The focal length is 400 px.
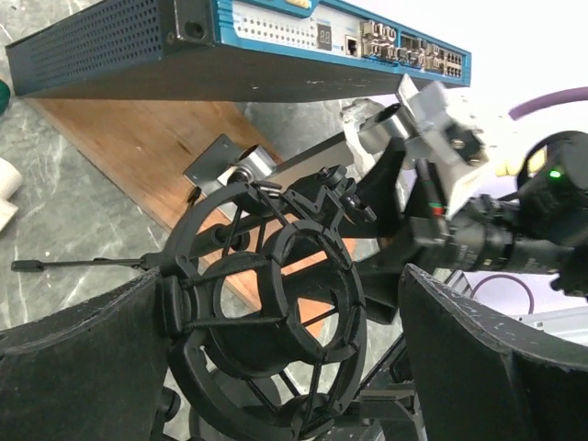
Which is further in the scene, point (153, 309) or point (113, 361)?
point (153, 309)

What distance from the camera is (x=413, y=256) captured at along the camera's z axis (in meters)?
0.247

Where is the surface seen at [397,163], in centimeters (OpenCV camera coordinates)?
(8.1, -4.5, 30.7)

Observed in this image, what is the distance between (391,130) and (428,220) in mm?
146

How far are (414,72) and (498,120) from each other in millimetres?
166

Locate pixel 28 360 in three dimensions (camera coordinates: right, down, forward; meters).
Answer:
(-0.044, 0.023, 0.067)

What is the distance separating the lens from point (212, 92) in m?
0.442

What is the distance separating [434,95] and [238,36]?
0.410 ft

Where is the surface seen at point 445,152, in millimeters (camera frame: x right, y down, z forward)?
(96, -43, 247)

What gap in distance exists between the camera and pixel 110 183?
430 millimetres

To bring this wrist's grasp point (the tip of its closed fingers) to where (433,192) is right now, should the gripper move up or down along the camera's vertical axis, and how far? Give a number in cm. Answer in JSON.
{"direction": "up", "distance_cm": 3.7}

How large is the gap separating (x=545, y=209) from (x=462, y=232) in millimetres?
54

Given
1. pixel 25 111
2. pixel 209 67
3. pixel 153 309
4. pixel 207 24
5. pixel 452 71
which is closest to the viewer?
pixel 153 309

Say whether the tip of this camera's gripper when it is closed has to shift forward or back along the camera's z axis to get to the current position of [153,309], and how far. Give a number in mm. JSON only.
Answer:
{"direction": "back", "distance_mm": 30}

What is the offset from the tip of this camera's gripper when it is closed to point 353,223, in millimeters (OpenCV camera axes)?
(53, -16, 199)

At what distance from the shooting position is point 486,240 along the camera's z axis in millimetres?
282

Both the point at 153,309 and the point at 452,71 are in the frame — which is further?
the point at 452,71

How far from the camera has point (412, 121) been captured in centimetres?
36.0

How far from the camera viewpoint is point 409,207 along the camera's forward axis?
294 millimetres

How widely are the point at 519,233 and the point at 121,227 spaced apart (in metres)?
0.373

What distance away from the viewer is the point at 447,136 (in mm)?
240

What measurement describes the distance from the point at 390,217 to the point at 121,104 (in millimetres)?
331

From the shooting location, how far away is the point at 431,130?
24.0 cm

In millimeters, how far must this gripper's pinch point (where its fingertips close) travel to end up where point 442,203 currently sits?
155

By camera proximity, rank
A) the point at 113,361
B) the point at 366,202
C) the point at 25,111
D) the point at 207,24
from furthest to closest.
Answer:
the point at 25,111 → the point at 366,202 → the point at 207,24 → the point at 113,361

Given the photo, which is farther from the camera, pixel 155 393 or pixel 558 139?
pixel 558 139

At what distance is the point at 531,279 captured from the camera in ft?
2.671
